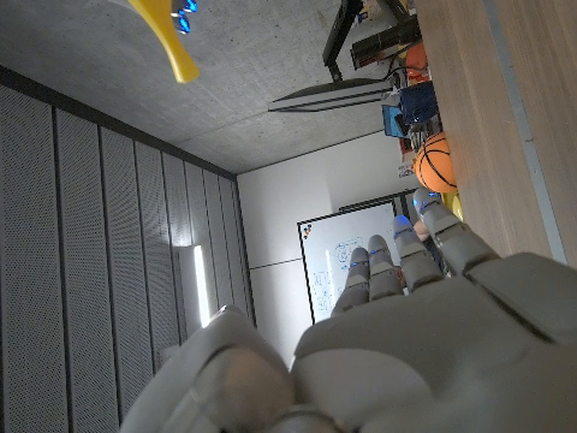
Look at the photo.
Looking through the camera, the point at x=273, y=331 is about 2.38 meters away.
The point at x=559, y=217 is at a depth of 0.18 meters.
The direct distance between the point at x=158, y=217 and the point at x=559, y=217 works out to 1.94 meters.
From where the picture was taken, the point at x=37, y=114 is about 1.40 meters away.
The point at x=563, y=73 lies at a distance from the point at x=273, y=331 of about 2.47 meters.
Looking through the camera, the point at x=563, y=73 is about 0.16 meters away.
